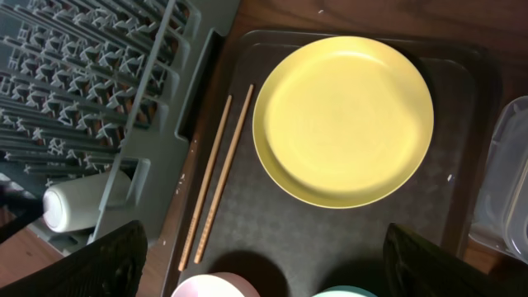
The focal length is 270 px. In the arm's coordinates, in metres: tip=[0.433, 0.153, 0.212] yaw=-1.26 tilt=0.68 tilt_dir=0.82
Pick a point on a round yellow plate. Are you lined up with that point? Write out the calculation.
Round yellow plate: at (343, 115)
Spot straight below the gripper: (333, 207)
Gap right in the image ≈ 0.013 m
Gap up in the image ≈ 0.101 m
Image right, in the arm's axes = (cos(yaw), sin(yaw)) = (cos(-1.26), sin(-1.26)) = (0.306, -0.952)
Image up, in the arm's axes = (-sin(yaw), cos(yaw)) = (0.952, 0.306)
Move = gap right · image right + gap up · image up = 0.013 · (0.306, -0.952) + 0.101 · (0.952, 0.306) = (0.100, 0.019) m
Goal = tip + move = (0.433, 0.153) + (0.100, 0.019) = (0.533, 0.172) m
Length of the move = √(0.100² + 0.019²) = 0.102 m
Lined up (within 0.02 m)? 0.102 ≥ 0.02, so no
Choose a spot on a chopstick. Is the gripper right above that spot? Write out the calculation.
Chopstick: at (206, 232)
Spot straight below the gripper: (333, 207)
Gap right in the image ≈ -0.161 m
Gap up in the image ≈ -0.037 m
Image right, in the arm's axes = (cos(yaw), sin(yaw)) = (cos(-1.26), sin(-1.26)) = (0.306, -0.952)
Image up, in the arm's axes = (-sin(yaw), cos(yaw)) = (0.952, 0.306)
Move = gap right · image right + gap up · image up = -0.161 · (0.306, -0.952) + (-0.037) · (0.952, 0.306) = (-0.084, 0.142) m
Goal = tip + move = (0.433, 0.153) + (-0.084, 0.142) = (0.349, 0.295) m
Length of the move = √((-0.084)² + 0.142²) = 0.165 m
Lined up (within 0.02 m)? 0.165 ≥ 0.02, so no
